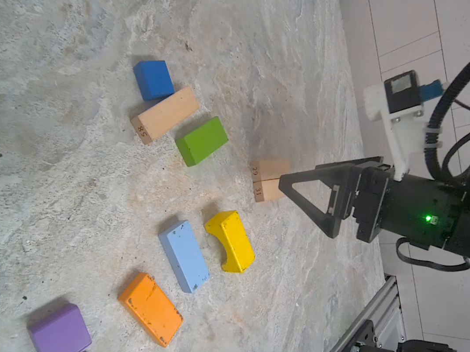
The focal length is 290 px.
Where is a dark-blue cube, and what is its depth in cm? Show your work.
Pixel: (150, 71)
Edges: (138, 84), (168, 74)
Apparent size = sqrt((168 - 138)^2 + (84 - 74)^2) = 32 px
Real size ≈ 3.1 cm
Depth = focal length * real size / apparent size = 290 * 3.1 / 32 = 28.1 cm
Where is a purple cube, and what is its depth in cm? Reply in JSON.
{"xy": [59, 334], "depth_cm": 19.9}
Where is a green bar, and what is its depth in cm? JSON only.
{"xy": [205, 139], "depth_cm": 31.8}
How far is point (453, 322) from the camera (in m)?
0.711
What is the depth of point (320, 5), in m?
0.620
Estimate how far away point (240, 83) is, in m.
0.395
